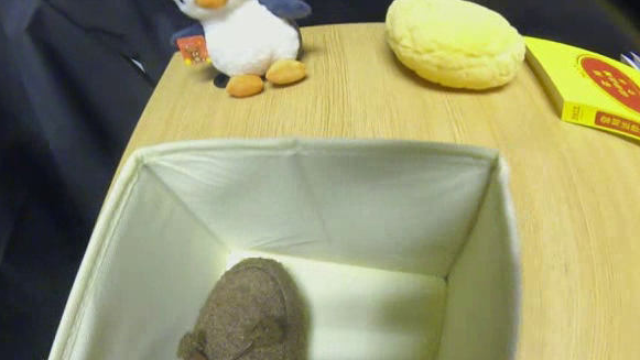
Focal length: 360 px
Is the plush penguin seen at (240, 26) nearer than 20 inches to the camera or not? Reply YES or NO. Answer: YES
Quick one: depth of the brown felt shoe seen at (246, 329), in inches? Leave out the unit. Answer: 8
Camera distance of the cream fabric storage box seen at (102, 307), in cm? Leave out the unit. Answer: 15
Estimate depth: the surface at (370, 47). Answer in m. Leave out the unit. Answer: 0.52
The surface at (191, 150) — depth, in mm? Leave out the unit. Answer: 183
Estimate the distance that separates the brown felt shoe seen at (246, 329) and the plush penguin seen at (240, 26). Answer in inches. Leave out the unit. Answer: 16
